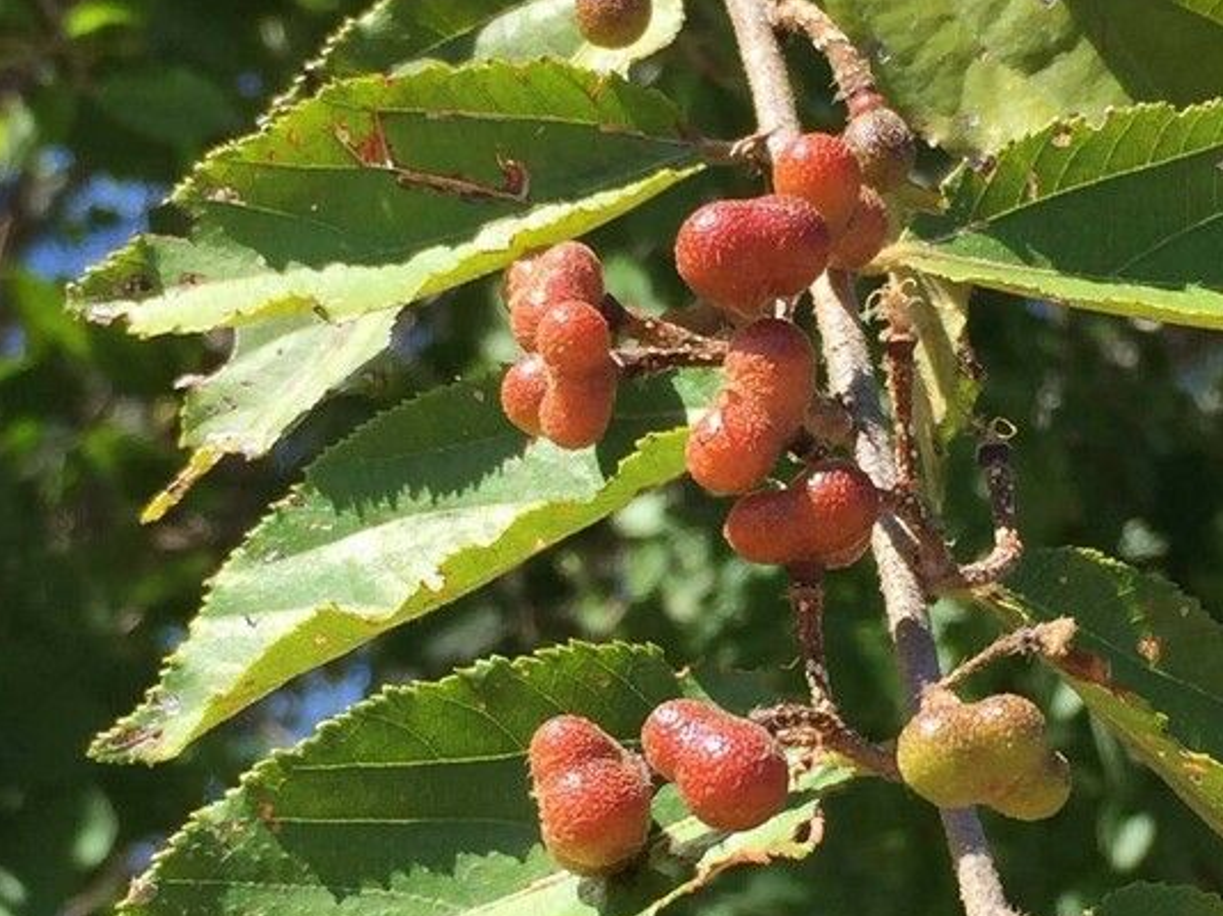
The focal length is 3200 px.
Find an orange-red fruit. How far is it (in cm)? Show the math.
Location: (807, 518)
Opposite edges: (727, 541), (878, 500)
Size in the image = √((878 - 727)² + (541 - 500)²) = 156 px
Actual size ≈ 1.1 cm
Depth = focal length × actual size / size in the image = 3200 × 1.1 / 156 = 22.6 cm
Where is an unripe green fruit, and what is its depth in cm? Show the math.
Location: (983, 756)
Opposite edges: (901, 733), (1068, 779)
Size in the image = √((1068 - 901)² + (779 - 733)²) = 173 px
Actual size ≈ 1.1 cm
Depth = focal length × actual size / size in the image = 3200 × 1.1 / 173 = 20.3 cm
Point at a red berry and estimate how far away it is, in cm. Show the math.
Location: (589, 795)
Opposite edges: (559, 715), (614, 871)
Size in the image = √((614 - 559)² + (871 - 715)²) = 165 px
Actual size ≈ 1.1 cm
Depth = focal length × actual size / size in the image = 3200 × 1.1 / 165 = 21.3 cm
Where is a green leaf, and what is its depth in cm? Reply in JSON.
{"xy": [367, 880], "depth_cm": 22.5}
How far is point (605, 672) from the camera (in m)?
0.233
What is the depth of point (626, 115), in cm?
25.1
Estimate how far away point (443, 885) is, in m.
0.226
